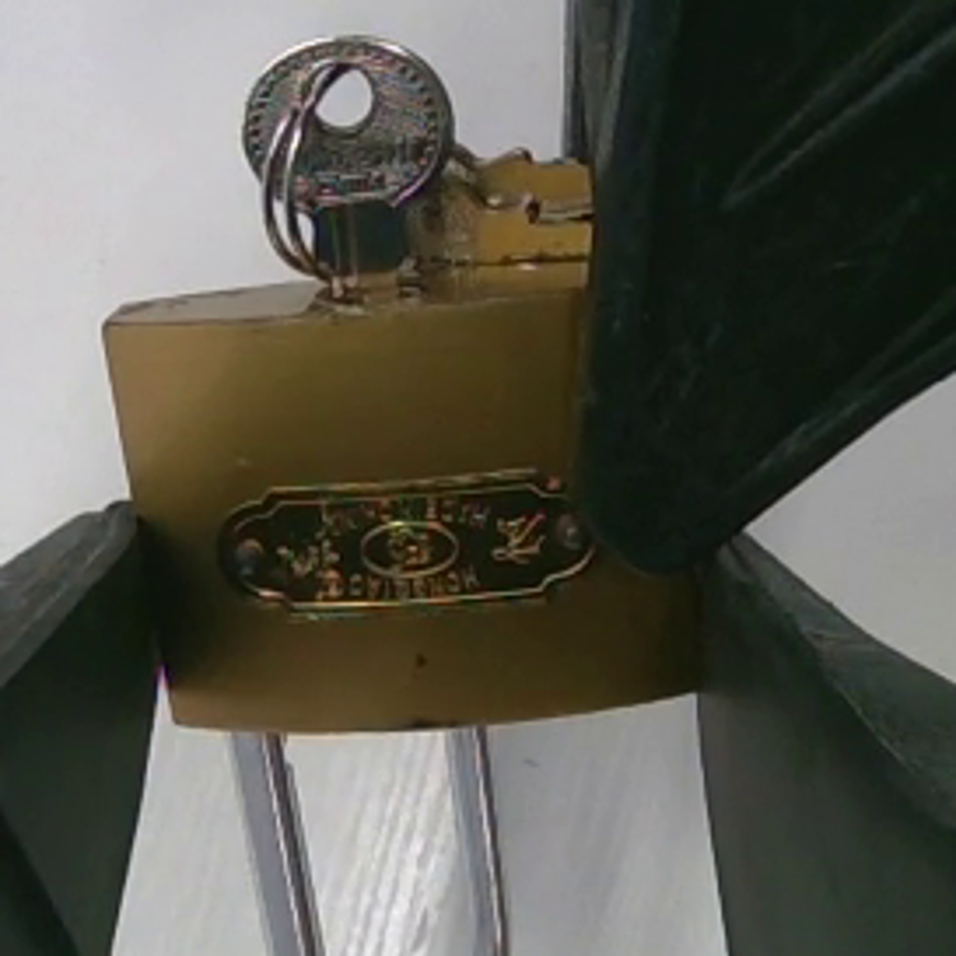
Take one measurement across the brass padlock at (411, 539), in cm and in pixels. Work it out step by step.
Real size ≈ 4.8 cm
Edges: (361, 261), (445, 723)
Apparent size = sqrt((445 - 361)^2 + (723 - 261)^2) = 470 px
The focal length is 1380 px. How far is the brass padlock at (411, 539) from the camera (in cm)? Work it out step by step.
Depth = focal length * real size / apparent size = 1380 * 4.8 / 470 = 14.1 cm
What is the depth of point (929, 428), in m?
0.298
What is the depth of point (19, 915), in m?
0.106
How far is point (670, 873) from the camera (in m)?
0.276
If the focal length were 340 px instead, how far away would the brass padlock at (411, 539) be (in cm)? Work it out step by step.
Depth = focal length * real size / apparent size = 340 * 4.8 / 470 = 3.5 cm
